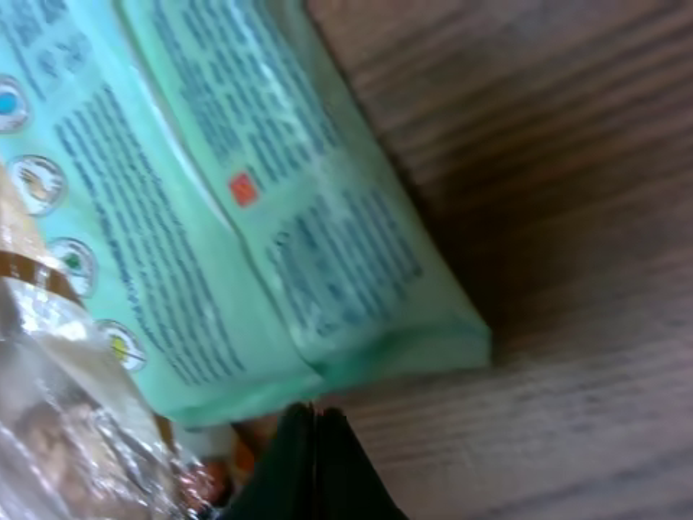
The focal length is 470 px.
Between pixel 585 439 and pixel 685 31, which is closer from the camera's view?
pixel 685 31

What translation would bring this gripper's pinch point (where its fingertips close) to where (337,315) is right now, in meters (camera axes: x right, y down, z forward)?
(0.004, -0.024, -0.009)

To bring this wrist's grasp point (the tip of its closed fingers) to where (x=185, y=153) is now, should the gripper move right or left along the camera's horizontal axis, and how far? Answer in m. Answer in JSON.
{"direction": "left", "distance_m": 0.024}

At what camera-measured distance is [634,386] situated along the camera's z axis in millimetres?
100

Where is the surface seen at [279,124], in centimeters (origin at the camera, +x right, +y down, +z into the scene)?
(-1.2, -2.3, 8.0)

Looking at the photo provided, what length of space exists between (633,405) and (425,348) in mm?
48

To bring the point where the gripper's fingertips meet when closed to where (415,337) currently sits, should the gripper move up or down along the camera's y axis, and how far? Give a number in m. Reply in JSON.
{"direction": "up", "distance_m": 0.020}

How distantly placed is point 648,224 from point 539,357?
34mm

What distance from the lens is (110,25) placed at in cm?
8.2

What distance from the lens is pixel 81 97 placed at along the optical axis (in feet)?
0.285

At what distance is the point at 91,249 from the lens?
9.2 cm

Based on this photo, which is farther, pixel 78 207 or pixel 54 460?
pixel 54 460

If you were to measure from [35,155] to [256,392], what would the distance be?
66 millimetres

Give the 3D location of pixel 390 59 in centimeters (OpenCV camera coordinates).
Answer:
(0.9, -4.0, 9.5)

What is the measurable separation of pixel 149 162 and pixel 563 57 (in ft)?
0.258

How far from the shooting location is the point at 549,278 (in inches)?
3.87

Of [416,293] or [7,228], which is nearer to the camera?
[416,293]

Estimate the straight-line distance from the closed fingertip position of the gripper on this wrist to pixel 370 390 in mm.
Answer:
25

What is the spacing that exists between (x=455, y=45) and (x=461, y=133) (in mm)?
17

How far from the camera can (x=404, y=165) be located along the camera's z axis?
0.327ft

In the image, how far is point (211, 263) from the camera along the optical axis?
0.087 meters

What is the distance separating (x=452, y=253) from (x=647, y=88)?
0.045m

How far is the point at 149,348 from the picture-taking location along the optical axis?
9.4 cm

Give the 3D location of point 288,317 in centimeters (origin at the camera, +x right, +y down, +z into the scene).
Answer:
(-1.1, 1.1, 8.7)

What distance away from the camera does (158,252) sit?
0.293 feet
